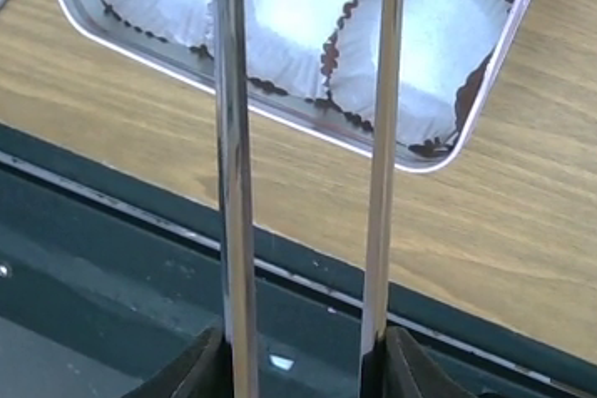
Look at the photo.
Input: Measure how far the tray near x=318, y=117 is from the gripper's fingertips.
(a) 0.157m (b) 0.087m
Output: (a)
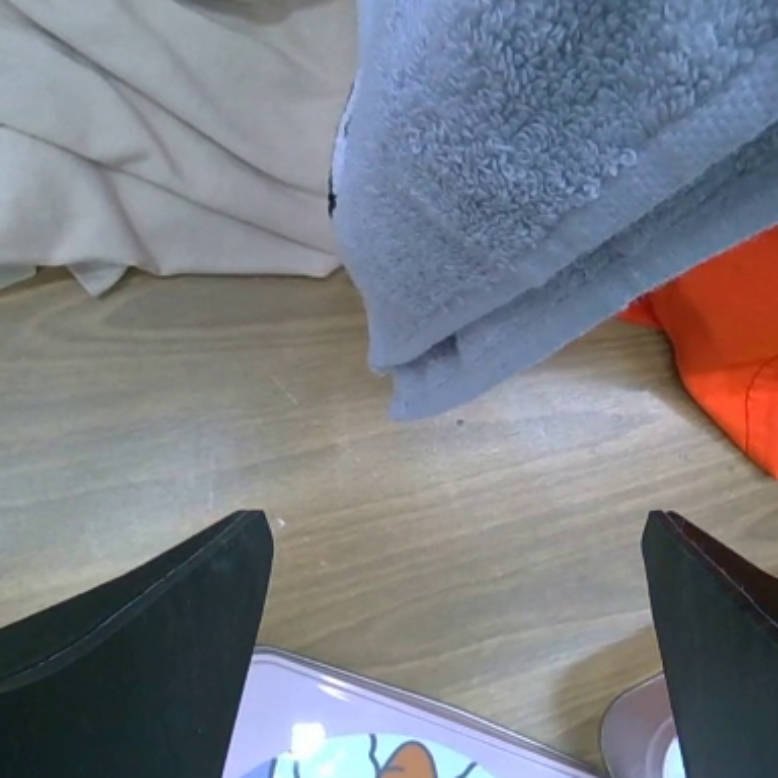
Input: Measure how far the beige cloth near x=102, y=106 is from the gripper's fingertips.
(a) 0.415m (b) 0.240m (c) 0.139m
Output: (b)
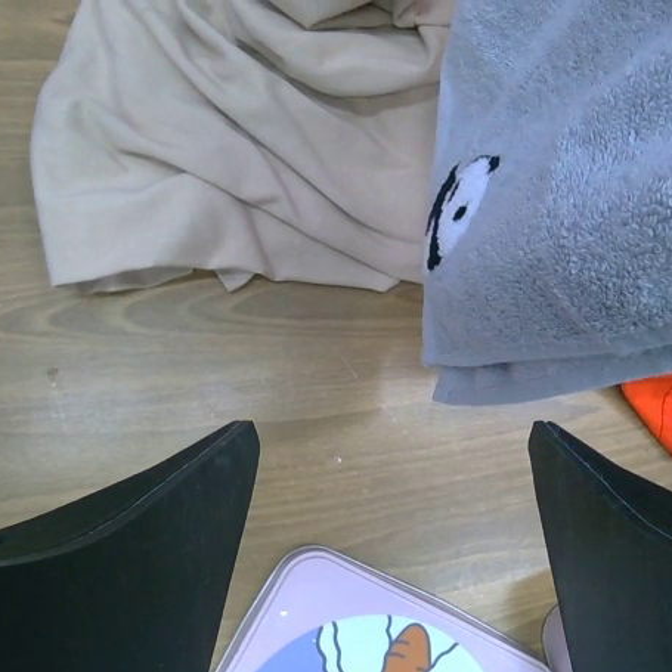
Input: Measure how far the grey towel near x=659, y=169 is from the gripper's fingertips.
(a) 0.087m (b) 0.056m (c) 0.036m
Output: (a)
